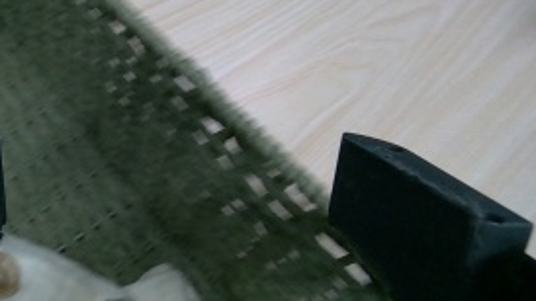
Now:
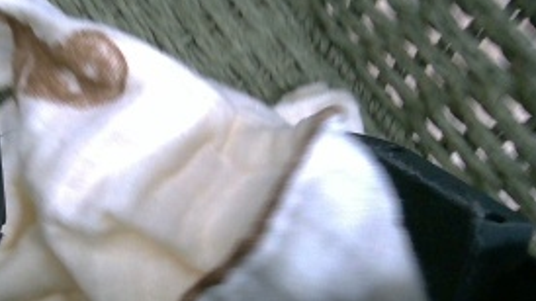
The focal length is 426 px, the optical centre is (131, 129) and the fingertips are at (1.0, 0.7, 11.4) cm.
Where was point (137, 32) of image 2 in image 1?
[42, 235]
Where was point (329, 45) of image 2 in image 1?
[173, 235]
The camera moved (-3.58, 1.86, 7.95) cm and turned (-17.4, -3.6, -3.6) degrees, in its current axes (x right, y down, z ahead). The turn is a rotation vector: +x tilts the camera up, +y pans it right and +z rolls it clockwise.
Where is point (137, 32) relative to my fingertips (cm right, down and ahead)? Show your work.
Same point in image 1: (42, 235)
Lens distortion: small
With the camera's turn undone = (42, 235) rotated by (17.4, 3.6, 3.6) degrees = (69, 98)
Shift in x = 69 - 137 = -68 px
Pixels from centre = 69 - 131 = -62 px
Depth = (focal length * move right - pixels from centre * move ahead) / shift = (426 * (-3.58) - (-62) * 7.95) / (-68) = (-1525.08 - (-492.9)) / (-68) = -1032.18 / (-68) = 15.2 cm
Right of the camera = (x - centre x) * depth / focal length = (137 - 131) * 15.2 / 426 = 0.2 cm
Down from the camera = (y - centre y) * depth / focal length = (32 - 129) * 15.2 / 426 = -3.5 cm
Offset = (right, down, depth) - fingertips = (0.2, -3.5, 15.2) - (1.0, 0.7, 11.4) = (-0.8, -4.2, 3.8) cm
Would closing now pinch that exact spot? no
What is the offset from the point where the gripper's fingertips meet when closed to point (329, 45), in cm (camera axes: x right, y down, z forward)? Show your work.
Same point in image 1: (173, 235)
Lens distortion: small
With the camera's turn undone = (173, 235) rotated by (17.4, 3.6, 3.6) degrees = (196, 107)
Shift in x = 196 - 329 = -133 px
Pixels from centre = 196 - 131 = 65 px
Depth = (focal length * move right - pixels from centre * move ahead) / shift = (426 * (-3.58) - 65 * 7.95) / (-133) = (-1525.08 - 516.75) / (-133) = -2041.83 / (-133) = 15.4 cm
Right of the camera = (x - centre x) * depth / focal length = (329 - 131) * 15.4 / 426 = 7.2 cm
Down from the camera = (y - centre y) * depth / focal length = (45 - 129) * 15.4 / 426 = -3.0 cm
Offset = (right, down, depth) - fingertips = (7.2, -3.0, 15.4) - (1.0, 0.7, 11.4) = (6.2, -3.7, 4.0) cm
Would closing now pinch that exact spot? no
